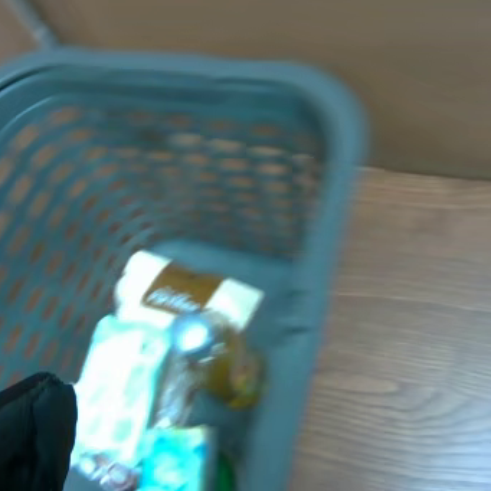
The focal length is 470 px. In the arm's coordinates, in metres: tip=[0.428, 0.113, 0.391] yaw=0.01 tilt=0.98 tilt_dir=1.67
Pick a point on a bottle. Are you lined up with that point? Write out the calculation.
Bottle: pixel (223, 362)
Going straight down, the gripper lands at: (348, 477)
Error right in the picture ~ -0.088 m
Error up in the picture ~ 0.076 m
Picture right, in the arm's axes = (cos(yaw), sin(yaw)) = (cos(0.01), sin(0.01)) = (1.000, 0.010)
Picture up, in the arm's axes = (-sin(yaw), cos(yaw)) = (-0.010, 1.000)
Move = error right * picture right + error up * picture up = -0.088 * (1.000, 0.010) + 0.076 * (-0.010, 1.000) = (-0.089, 0.075) m
Goal = tip + move = (0.428, 0.113) + (-0.089, 0.075) = (0.339, 0.188) m
Distance to move = sqrt((-0.089)**2 + 0.075**2) = 0.116 m
Lined up (within 0.02 m)? 0.116 >= 0.02, so no
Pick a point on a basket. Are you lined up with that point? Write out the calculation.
Basket: pixel (108, 154)
Going straight down, the gripper lands at: (348, 477)
Error right in the picture ~ -0.197 m
Error up in the picture ~ 0.254 m
Picture right, in the arm's axes = (cos(yaw), sin(yaw)) = (cos(0.01), sin(0.01)) = (1.000, 0.010)
Picture up, in the arm's axes = (-sin(yaw), cos(yaw)) = (-0.010, 1.000)
Move = error right * picture right + error up * picture up = -0.197 * (1.000, 0.010) + 0.254 * (-0.010, 1.000) = (-0.200, 0.252) m
Goal = tip + move = (0.428, 0.113) + (-0.200, 0.252) = (0.228, 0.365) m
Distance to move = sqrt((-0.200)**2 + 0.252**2) = 0.322 m
Lined up (within 0.02 m)? 0.322 >= 0.02, so no
